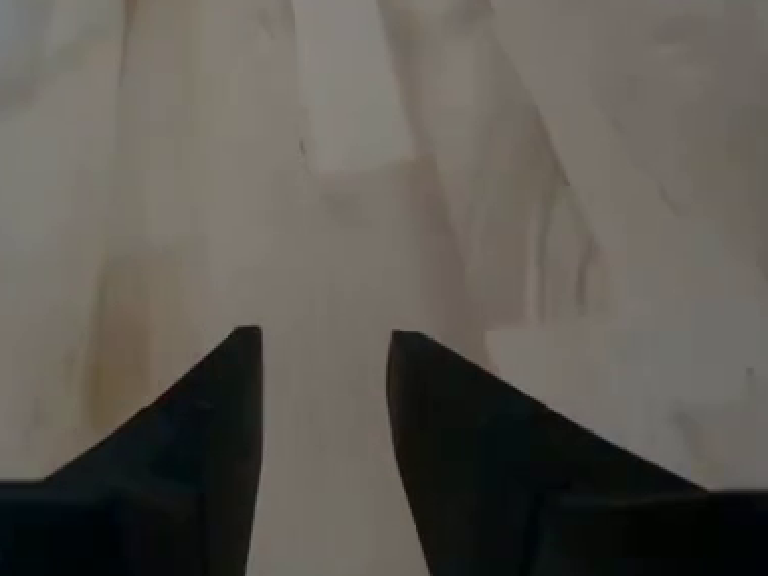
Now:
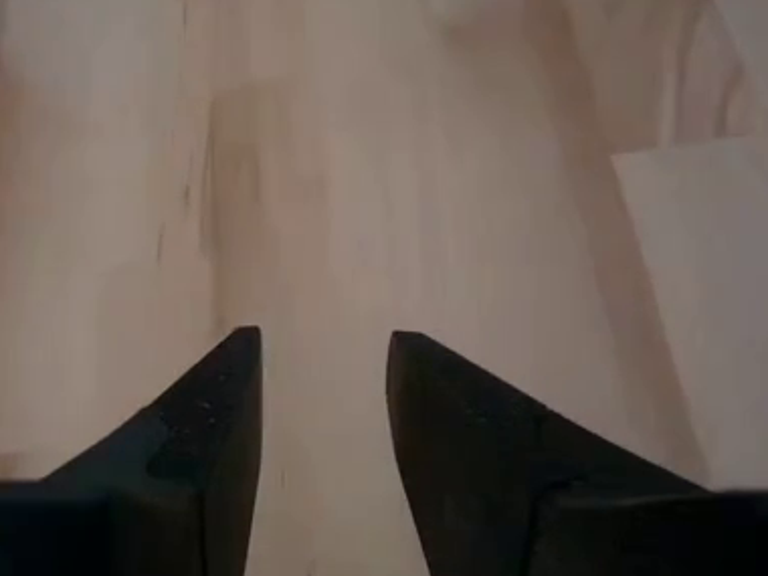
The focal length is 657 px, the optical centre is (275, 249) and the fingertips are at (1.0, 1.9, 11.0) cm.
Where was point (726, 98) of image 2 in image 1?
[583, 271]
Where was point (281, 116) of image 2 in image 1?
[171, 281]
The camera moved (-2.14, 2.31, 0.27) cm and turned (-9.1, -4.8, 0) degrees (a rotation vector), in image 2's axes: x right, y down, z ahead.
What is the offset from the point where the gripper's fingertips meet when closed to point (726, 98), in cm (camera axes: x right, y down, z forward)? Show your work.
In image 1: (583, 271)
Lens distortion: small
Corrected for the turn = (583, 271) rotated by (9.1, 4.8, 0) degrees = (656, 165)
Parallax in x = 656 − 726 = -70 px
Pixels from centre = 656 − 275 = 381 px
Depth = (focal length × move right − pixels from centre × move ahead) ÷ parallax = (657 × (-2.14) − 381 × 0.27) ÷ (-70) = (-1405.98 − 102.87) ÷ (-70) = -1508.85 ÷ (-70) = 21.6 cm
Right of the camera ≈ 15.0 cm
Down from the camera ≈ -5.1 cm
Offset = (right, down, depth) − fingertips = (15.0, -5.1, 21.6) − (1.0, 1.9, 11.0) = (14.0, -7.0, 10.6) cm
Between the fingers? no
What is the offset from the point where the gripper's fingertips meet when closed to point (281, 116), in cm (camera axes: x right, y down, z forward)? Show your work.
In image 1: (171, 281)
Lens distortion: small
Corrected for the turn = (171, 281) rotated by (9.1, 4.8, 0) degrees = (227, 176)
Parallax in y = 176 − 116 = 60 px
Pixels from centre = 176 − 249 = -73 px
Depth = (focal length × move down − pixels from centre × move ahead) ÷ parallax = (657 × 2.31 − (-73) × 0.27) ÷ 60 = (1517.67 − (-19.71)) ÷ 60 = 1537.38 ÷ 60 = 25.6 cm
Right of the camera = (x − centre x) × depth ÷ focal length = (281 − 275) × 25.6 ÷ 657 = 0.2 cm
Down from the camera = (y − centre y) × depth ÷ focal length = (116 − 249) × 25.6 ÷ 657 = -5.2 cm
Offset = (right, down, depth) − fingertips = (0.2, -5.2, 25.6) − (1.0, 1.9, 11.0) = (-0.8, -7.1, 14.6) cm
Between the fingers? no
